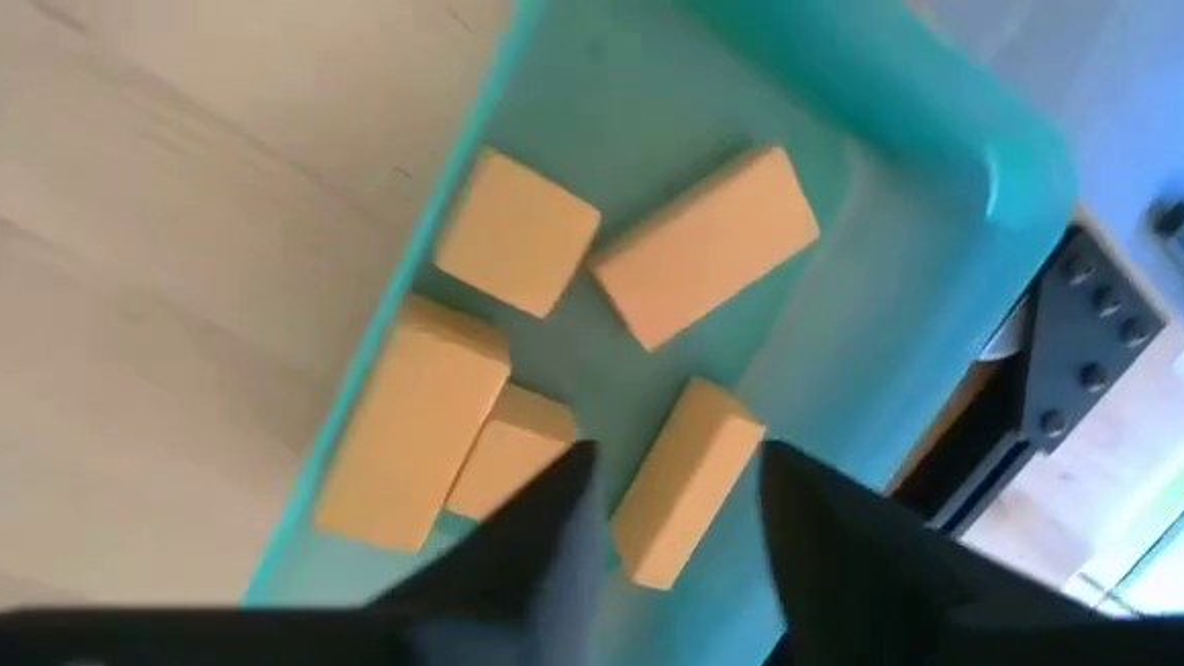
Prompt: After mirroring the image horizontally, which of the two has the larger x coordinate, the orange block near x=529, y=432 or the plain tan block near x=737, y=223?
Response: The orange block.

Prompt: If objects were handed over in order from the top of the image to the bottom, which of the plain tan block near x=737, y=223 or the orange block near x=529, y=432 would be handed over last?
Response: The orange block.

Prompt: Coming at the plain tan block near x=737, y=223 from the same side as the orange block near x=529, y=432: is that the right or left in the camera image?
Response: Left.

